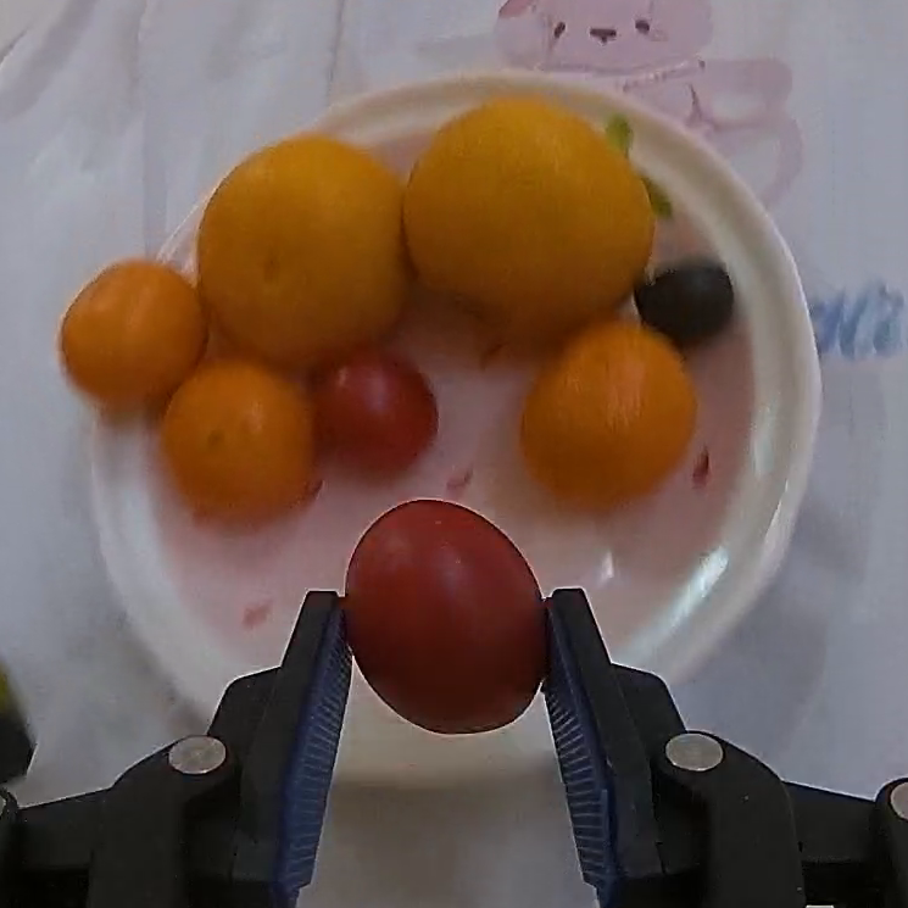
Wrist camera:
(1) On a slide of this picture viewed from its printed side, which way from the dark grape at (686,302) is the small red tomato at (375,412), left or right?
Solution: left
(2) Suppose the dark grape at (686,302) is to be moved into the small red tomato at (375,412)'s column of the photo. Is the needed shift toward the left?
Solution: yes
